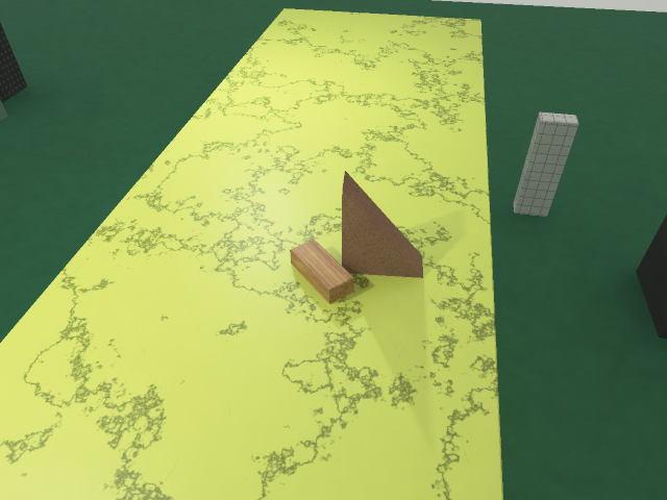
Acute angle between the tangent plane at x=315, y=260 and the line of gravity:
90 deg
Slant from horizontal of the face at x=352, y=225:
90 deg
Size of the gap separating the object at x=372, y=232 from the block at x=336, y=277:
0.9 cm
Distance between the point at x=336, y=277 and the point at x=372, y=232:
8.4 cm
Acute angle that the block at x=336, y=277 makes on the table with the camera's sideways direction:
55 deg
